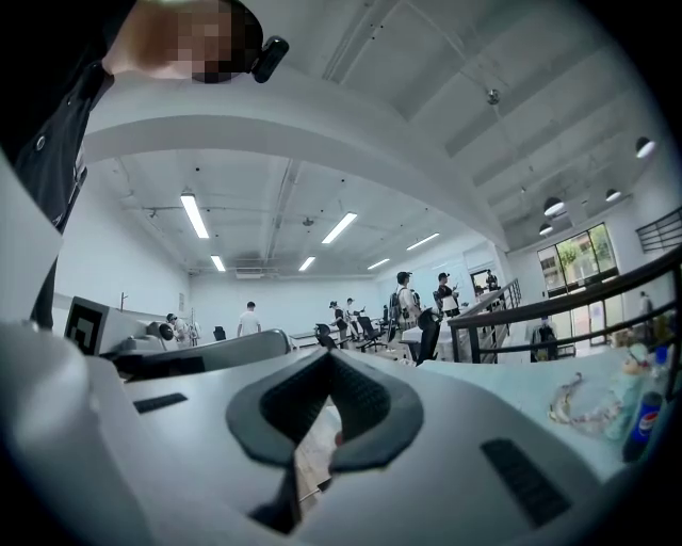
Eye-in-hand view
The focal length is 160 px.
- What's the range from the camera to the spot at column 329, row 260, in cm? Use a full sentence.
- The camera sees the spot at column 329, row 260 at a depth of 632.6 centimeters.
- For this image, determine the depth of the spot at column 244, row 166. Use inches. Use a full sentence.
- In camera coordinates, the spot at column 244, row 166 has a depth of 79.2 inches.
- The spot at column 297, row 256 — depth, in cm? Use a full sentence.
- The spot at column 297, row 256 sits 613.9 centimeters from the camera.
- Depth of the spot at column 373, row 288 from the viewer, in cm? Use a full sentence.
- The camera sees the spot at column 373, row 288 at a depth of 688.3 centimeters.
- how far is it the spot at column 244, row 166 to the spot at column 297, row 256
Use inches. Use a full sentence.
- Between the spot at column 244, row 166 and the spot at column 297, row 256, the distance is 167.1 inches.
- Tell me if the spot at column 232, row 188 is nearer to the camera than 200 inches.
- yes
